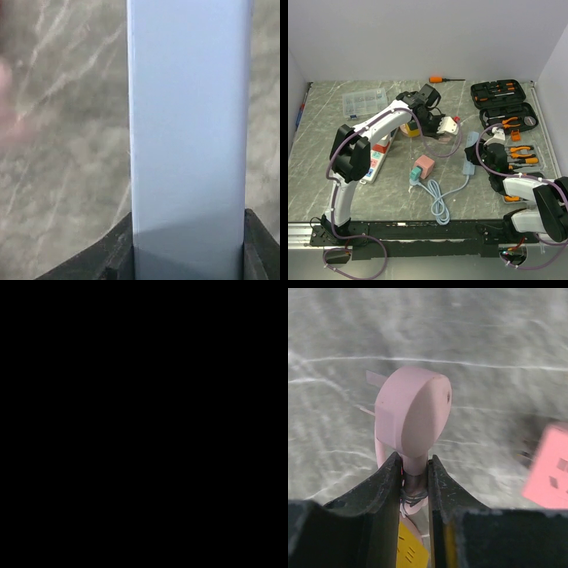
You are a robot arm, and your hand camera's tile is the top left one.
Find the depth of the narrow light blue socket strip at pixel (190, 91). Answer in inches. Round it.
4 inches or so.

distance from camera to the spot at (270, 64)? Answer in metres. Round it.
Close to 0.20 metres.

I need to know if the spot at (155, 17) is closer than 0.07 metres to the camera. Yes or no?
No

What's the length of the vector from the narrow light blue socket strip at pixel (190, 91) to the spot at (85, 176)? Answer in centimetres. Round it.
~16 centimetres

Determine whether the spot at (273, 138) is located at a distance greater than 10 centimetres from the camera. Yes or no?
Yes

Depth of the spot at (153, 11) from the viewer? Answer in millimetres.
Somewhere near 93 millimetres.

